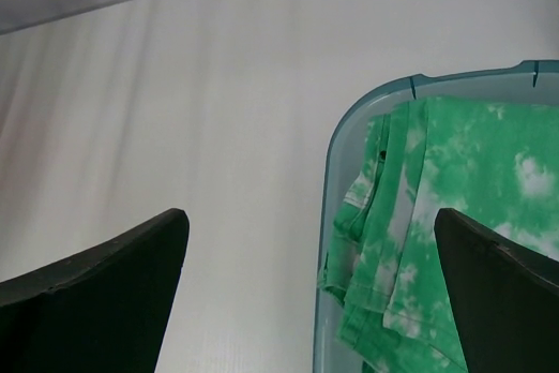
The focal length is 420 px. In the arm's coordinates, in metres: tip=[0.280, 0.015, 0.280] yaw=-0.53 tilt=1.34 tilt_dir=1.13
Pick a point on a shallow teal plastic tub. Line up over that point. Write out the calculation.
Shallow teal plastic tub: at (331, 145)
Going straight down, the gripper lands at: (398, 292)
Gap right in the image ≈ -0.047 m
Gap up in the image ≈ 0.126 m
Image right, in the arm's axes = (cos(yaw), sin(yaw)) = (cos(-0.53), sin(-0.53)) = (0.863, -0.506)
Image up, in the arm's axes = (-sin(yaw), cos(yaw)) = (0.506, 0.863)
Move = gap right × image right + gap up × image up = -0.047 × (0.863, -0.506) + 0.126 × (0.506, 0.863) = (0.023, 0.133) m
New position = tip + move = (0.280, 0.015) + (0.023, 0.133) = (0.303, 0.148) m
Length of the move = √(0.023² + 0.133²) = 0.135 m
Lined up before moving (within 0.02 m)? 0.135 ≥ 0.02, so no
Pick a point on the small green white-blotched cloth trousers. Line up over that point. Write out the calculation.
Small green white-blotched cloth trousers: at (493, 188)
Going straight down, the gripper lands at: (398, 292)
Gap right in the image ≈ 0.078 m
Gap up in the image ≈ 0.067 m
Image right, in the arm's axes = (cos(yaw), sin(yaw)) = (cos(-0.53), sin(-0.53)) = (0.863, -0.506)
Image up, in the arm's axes = (-sin(yaw), cos(yaw)) = (0.506, 0.863)
Move = gap right × image right + gap up × image up = 0.078 × (0.863, -0.506) + 0.067 × (0.506, 0.863) = (0.101, 0.018) m
New position = tip + move = (0.280, 0.015) + (0.101, 0.018) = (0.381, 0.033) m
Length of the move = √(0.101² + 0.018²) = 0.103 m
Lined up before moving (within 0.02 m)? 0.103 ≥ 0.02, so no
